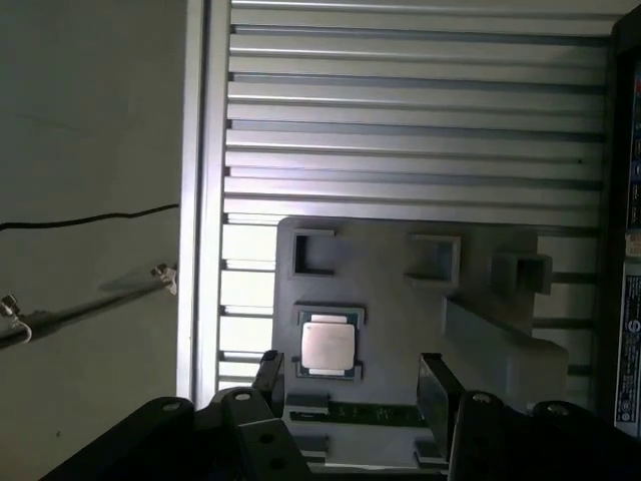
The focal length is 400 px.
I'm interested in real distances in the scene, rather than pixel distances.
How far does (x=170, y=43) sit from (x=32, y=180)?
0.575 m

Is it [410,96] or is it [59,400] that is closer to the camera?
[410,96]

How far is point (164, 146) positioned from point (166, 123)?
2.64 inches

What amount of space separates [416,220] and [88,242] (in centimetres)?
112.9

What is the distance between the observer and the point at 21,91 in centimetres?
115.3

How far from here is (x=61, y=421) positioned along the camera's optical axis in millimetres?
1195

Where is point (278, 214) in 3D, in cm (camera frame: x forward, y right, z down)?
(33.7, -3.6, -2.6)

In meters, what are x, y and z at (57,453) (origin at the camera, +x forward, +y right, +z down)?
(1.204, -0.812, 0.640)

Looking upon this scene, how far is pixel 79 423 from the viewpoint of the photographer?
1.194 meters

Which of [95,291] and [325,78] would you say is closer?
[325,78]

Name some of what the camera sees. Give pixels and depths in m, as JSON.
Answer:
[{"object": "cpu", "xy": [330, 347], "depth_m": 0.318}]

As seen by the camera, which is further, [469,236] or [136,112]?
[136,112]

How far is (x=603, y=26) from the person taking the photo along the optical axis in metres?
0.325

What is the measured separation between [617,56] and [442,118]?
141 mm

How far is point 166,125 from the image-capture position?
3.765 feet

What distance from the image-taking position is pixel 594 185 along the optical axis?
33.1 cm

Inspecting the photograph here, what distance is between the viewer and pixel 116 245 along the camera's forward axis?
3.805ft

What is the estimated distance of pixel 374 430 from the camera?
1.101 feet
